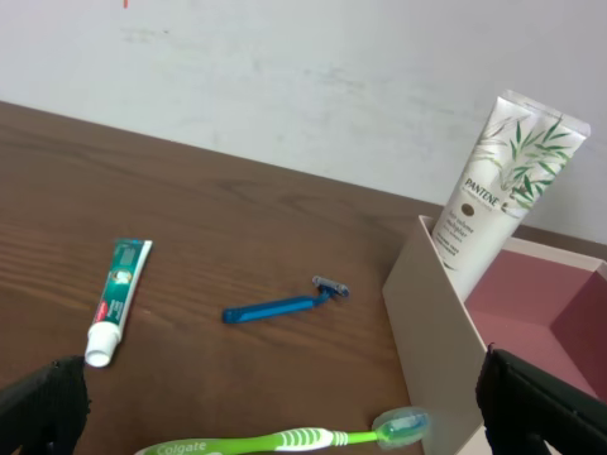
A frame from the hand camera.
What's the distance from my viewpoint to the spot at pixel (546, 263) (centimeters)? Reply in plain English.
Maybe 40.0 centimetres.
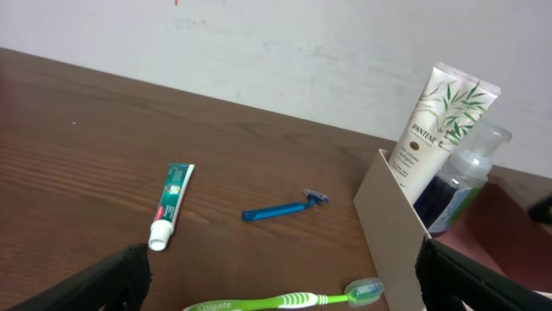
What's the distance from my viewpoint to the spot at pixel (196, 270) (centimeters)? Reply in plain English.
Maybe 26.3 centimetres.
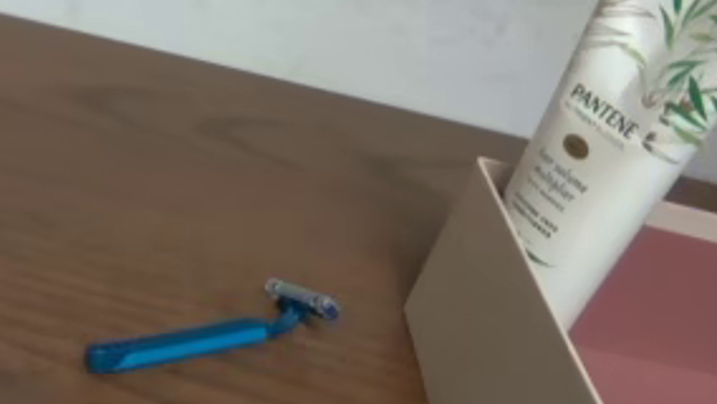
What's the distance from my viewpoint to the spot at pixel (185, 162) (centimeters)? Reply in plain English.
Maybe 47.9 centimetres.
